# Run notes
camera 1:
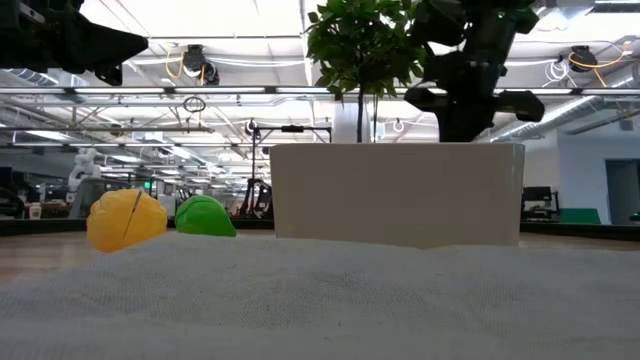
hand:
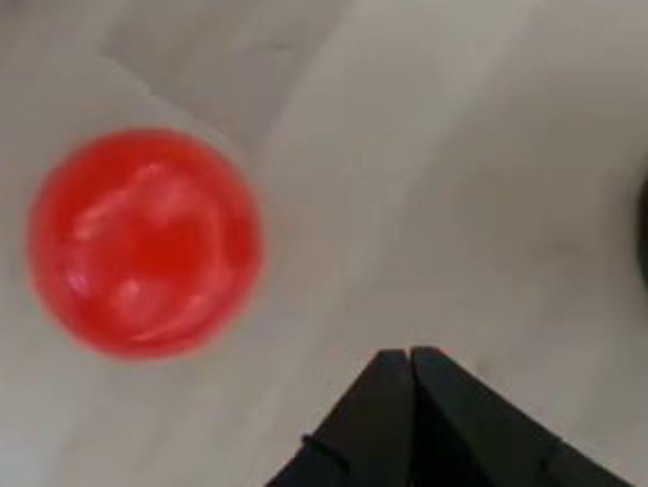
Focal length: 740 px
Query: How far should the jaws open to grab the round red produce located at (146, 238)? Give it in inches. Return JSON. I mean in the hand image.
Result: {"result_in": 2.0}
